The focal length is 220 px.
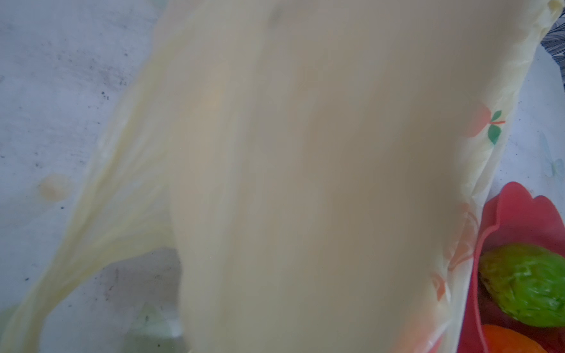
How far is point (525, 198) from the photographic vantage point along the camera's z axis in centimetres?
22.4

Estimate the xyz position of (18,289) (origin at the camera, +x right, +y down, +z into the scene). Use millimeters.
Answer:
(-115, 46, 90)

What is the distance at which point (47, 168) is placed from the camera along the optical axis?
0.097 metres

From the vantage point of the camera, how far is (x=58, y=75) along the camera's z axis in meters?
0.102

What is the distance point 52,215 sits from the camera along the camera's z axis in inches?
3.82

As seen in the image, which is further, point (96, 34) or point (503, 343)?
point (503, 343)

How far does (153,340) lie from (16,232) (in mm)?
79

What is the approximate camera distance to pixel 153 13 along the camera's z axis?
0.417ft

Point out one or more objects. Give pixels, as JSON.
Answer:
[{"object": "film", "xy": [302, 145]}]

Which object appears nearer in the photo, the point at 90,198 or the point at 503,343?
the point at 90,198

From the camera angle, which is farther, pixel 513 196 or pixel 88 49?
pixel 513 196

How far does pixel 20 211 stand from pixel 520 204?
0.378 m

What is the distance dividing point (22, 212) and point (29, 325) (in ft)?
0.152

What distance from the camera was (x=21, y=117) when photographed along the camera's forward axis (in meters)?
0.095

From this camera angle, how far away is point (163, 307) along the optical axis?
0.377 ft

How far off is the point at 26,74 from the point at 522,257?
39.3 centimetres

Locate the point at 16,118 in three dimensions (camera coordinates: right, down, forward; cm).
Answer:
(-12.7, -2.6, 9.4)

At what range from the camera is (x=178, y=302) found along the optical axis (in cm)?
11.8
